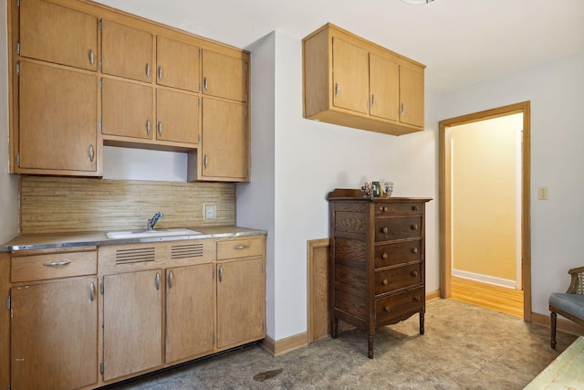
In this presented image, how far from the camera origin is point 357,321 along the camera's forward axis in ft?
7.88

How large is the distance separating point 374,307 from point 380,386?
20.0 inches

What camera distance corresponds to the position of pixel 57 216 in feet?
7.14

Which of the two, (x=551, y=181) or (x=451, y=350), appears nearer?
(x=451, y=350)

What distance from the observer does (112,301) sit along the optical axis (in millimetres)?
1865

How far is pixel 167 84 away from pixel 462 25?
2.16 metres

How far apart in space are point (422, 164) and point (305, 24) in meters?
2.12

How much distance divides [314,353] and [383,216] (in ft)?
3.75

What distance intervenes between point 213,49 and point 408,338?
2.79m

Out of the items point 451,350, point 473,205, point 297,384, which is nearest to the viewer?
point 297,384

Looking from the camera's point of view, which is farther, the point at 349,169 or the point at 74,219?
the point at 349,169

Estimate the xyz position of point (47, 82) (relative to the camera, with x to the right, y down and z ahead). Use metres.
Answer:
(-1.46, -0.67, 1.91)

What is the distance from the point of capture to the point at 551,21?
7.42 ft

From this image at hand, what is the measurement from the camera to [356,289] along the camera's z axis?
2.42 meters

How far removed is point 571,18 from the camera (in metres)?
2.22

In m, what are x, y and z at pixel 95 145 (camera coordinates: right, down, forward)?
(-1.27, -0.32, 2.06)

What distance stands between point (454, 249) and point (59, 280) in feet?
16.1

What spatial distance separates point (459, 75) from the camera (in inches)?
127

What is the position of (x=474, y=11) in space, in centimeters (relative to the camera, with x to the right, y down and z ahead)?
(122, -122, 213)

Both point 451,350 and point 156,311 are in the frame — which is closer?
point 156,311

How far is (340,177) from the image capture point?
2.81m

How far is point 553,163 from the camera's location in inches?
112

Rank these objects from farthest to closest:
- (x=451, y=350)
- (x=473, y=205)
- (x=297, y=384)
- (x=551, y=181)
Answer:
(x=473, y=205)
(x=551, y=181)
(x=451, y=350)
(x=297, y=384)
